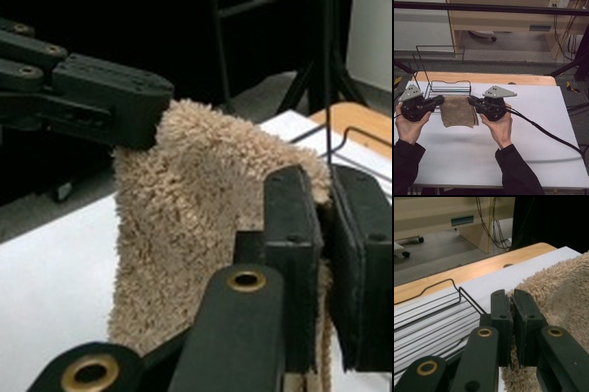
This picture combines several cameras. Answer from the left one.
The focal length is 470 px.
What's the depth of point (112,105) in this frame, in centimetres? 17.2
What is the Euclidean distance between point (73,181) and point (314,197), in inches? 65.9
